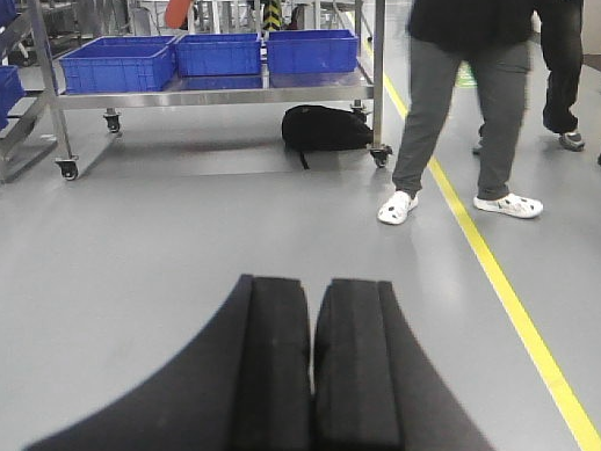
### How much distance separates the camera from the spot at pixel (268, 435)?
0.08 m.

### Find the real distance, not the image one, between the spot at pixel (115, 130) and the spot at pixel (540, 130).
2.27 m.

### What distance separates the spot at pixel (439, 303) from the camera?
1.69 m.

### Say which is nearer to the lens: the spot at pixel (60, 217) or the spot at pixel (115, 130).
The spot at pixel (60, 217).

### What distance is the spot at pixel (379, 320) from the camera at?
0.10 m.

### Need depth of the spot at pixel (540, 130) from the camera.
3.04 m.

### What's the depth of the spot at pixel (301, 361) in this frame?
0.09 m.

